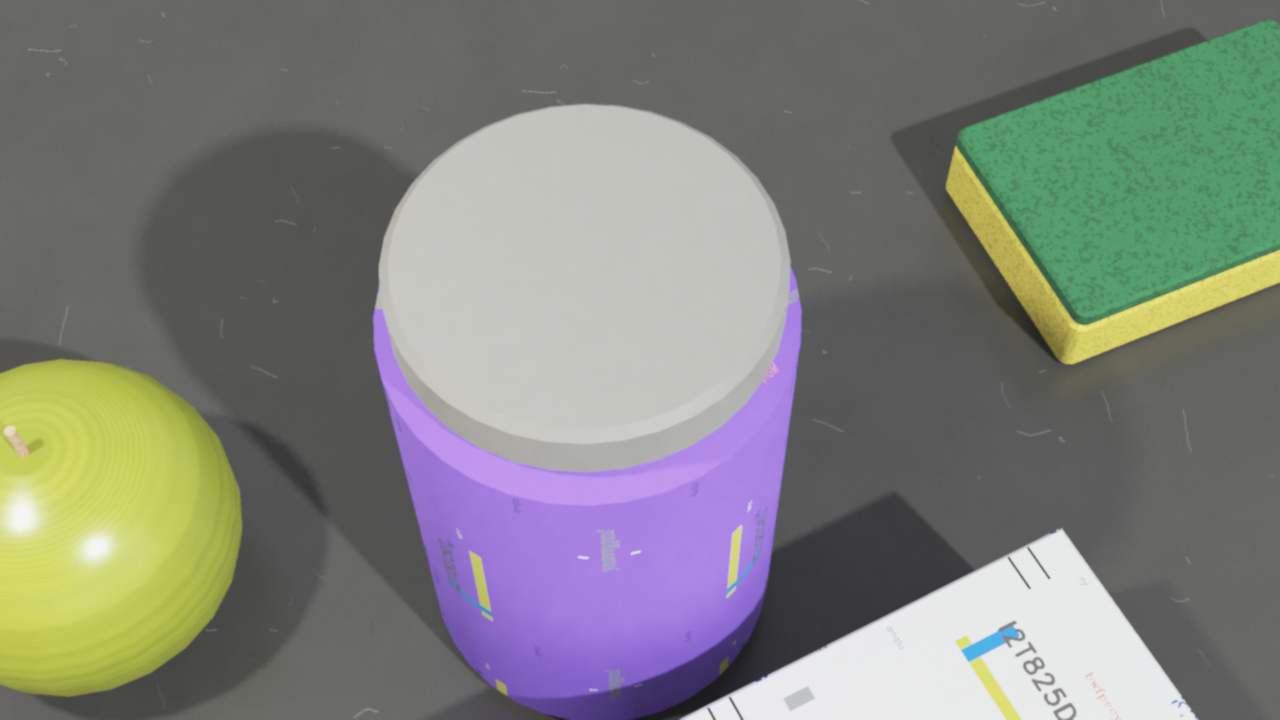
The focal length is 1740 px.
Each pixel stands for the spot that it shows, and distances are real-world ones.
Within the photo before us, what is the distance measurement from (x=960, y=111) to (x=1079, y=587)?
191mm

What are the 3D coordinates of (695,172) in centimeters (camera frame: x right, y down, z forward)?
(1.1, -3.7, 34.7)

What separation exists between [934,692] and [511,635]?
3.77 inches

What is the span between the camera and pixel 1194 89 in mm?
510

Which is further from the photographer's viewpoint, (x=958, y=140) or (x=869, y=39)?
(x=869, y=39)

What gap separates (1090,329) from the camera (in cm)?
47.6

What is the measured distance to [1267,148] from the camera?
49.8cm

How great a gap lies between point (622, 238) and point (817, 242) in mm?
186

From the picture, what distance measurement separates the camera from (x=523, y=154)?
0.350 m

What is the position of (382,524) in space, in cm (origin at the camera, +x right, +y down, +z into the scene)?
(-6.9, 4.4, 46.8)

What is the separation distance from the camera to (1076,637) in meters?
0.394

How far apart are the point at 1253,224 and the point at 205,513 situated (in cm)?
29.2

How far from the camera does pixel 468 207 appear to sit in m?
0.343

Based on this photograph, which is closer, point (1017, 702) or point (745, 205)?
point (745, 205)

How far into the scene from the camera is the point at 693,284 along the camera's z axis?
1.092 feet

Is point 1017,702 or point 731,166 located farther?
point 1017,702

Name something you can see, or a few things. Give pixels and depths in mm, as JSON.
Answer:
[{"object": "sponge", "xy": [1133, 192], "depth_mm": 491}]

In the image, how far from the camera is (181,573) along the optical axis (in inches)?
15.90
